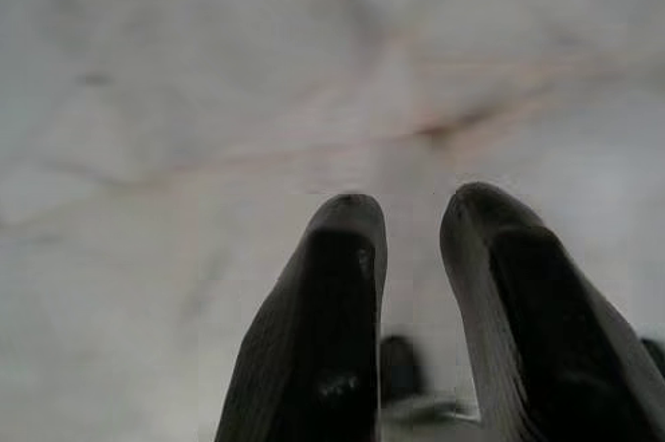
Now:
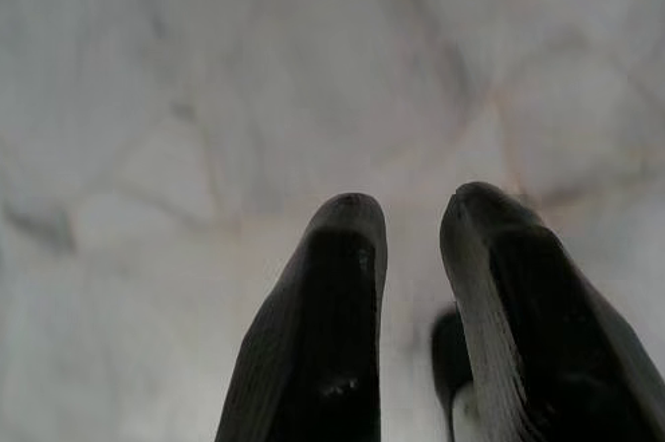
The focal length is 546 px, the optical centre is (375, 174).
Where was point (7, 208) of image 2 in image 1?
out of view
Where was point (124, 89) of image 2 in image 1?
[36, 68]
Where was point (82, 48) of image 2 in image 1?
out of view
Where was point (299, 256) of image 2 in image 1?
on the gripper
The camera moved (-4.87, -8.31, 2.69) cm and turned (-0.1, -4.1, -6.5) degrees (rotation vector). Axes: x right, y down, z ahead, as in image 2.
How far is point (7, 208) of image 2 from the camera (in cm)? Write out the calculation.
Match in image 1: out of view, so can't triangulate
Estimated depth ≈ 73.8 cm
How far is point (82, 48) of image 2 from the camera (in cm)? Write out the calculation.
Match in image 1: out of view, so can't triangulate
Estimated depth ≈ 80.8 cm
